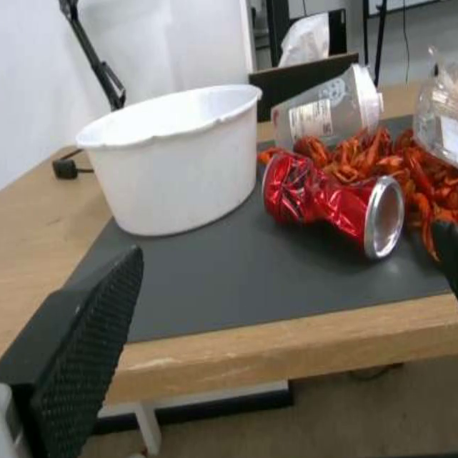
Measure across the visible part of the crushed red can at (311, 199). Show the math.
Physical span: about 13.2 cm
Endpoints: (262, 188), (402, 222)
Apparent span = sqrt((402 - 262)^2 + (222 - 188)^2) = 144 px
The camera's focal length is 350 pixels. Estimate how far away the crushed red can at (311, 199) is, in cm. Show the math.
Distance = focal length * physical span / apparent span = 350 * 13.2 / 144 = 32.1 cm
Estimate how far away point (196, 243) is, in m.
0.365
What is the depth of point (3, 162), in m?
0.860
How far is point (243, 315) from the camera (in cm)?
26.7
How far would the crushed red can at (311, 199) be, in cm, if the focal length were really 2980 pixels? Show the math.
Distance = focal length * physical span / apparent span = 2980 * 13.2 / 144 = 273.2 cm
